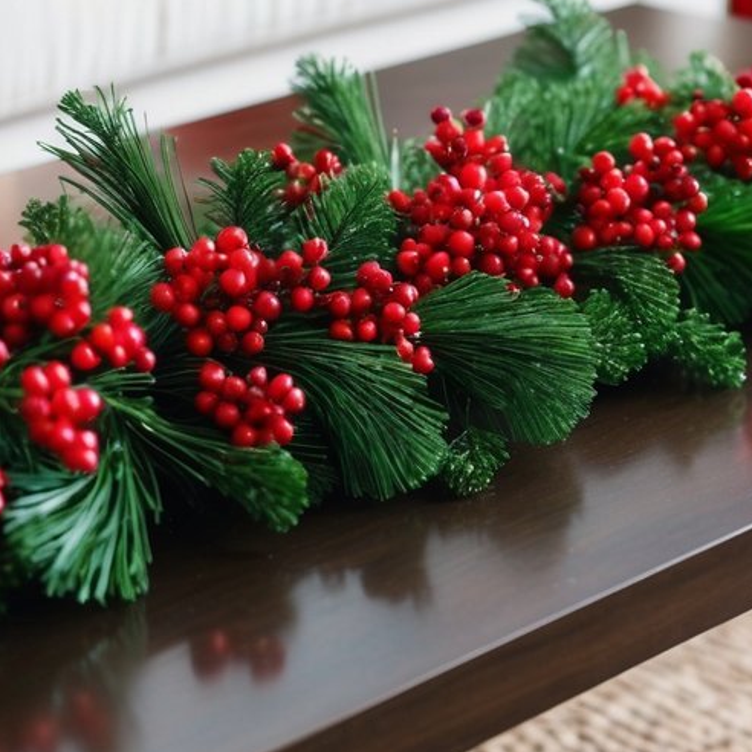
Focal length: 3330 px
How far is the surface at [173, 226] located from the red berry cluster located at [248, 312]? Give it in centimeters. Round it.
The distance of the surface at [173, 226] from the red berry cluster located at [248, 312] is about 9 cm.

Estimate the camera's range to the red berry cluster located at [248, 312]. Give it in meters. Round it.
The red berry cluster located at [248, 312] has a depth from the camera of 1.99 m.

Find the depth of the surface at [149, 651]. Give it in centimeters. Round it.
The depth of the surface at [149, 651] is 187 cm.

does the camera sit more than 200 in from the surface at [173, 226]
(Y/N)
N

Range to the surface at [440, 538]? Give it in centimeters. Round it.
Measured from the camera, the surface at [440, 538] is 195 cm away.

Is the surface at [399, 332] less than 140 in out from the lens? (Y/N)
Y

